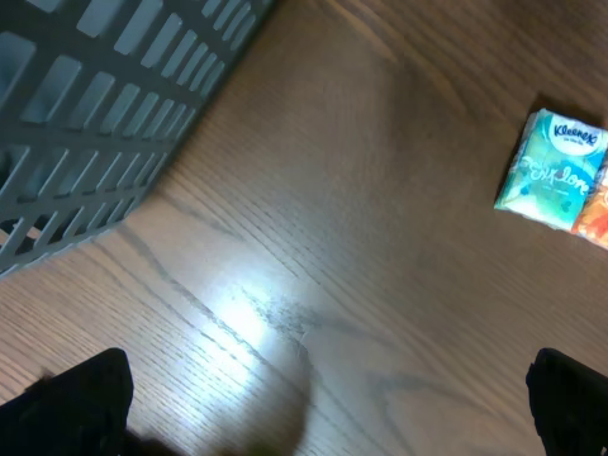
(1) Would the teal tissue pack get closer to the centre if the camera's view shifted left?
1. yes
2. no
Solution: 2.
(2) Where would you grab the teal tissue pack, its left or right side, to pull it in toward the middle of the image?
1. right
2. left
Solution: 2.
